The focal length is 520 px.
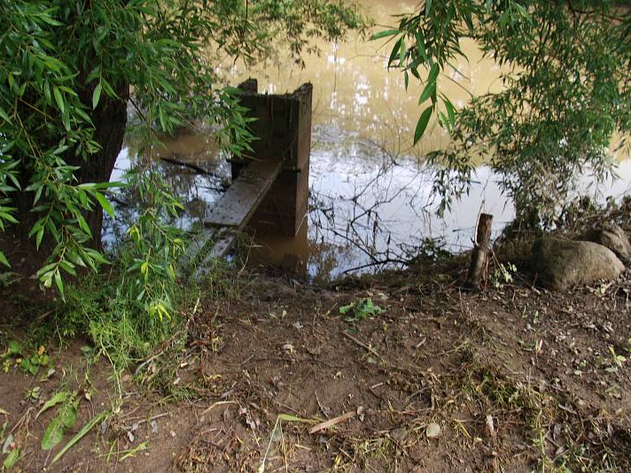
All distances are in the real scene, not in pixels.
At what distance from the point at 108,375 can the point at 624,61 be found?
4.00 m

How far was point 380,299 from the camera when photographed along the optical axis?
3442mm

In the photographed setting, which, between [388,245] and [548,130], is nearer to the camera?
[548,130]

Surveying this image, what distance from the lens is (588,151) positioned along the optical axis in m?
4.50

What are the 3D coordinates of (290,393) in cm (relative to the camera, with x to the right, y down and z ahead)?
(-12, 75, 248)

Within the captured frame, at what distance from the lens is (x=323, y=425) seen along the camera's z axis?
2.29 m

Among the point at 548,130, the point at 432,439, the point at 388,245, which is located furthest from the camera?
the point at 388,245

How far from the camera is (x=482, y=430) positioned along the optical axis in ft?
7.55

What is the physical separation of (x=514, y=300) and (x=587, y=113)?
5.82 ft

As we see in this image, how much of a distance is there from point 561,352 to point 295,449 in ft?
5.21

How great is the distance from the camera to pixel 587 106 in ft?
13.5

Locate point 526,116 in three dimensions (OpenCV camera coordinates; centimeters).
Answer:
(193, -109, 468)

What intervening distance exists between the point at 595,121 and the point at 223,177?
4.80 m

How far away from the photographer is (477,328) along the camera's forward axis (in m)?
2.99

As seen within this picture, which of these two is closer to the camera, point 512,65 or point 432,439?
point 432,439

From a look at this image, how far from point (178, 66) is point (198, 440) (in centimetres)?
163

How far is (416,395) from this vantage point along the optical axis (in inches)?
97.9

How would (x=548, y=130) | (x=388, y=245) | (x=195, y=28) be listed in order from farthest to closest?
(x=388, y=245) > (x=548, y=130) > (x=195, y=28)

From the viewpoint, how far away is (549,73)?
4.11 meters

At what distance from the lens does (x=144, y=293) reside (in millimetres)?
2464

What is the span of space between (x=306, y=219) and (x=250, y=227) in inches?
34.3

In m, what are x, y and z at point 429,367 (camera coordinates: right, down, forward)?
(0.59, 0.68, 2.68)

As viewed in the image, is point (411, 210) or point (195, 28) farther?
point (411, 210)
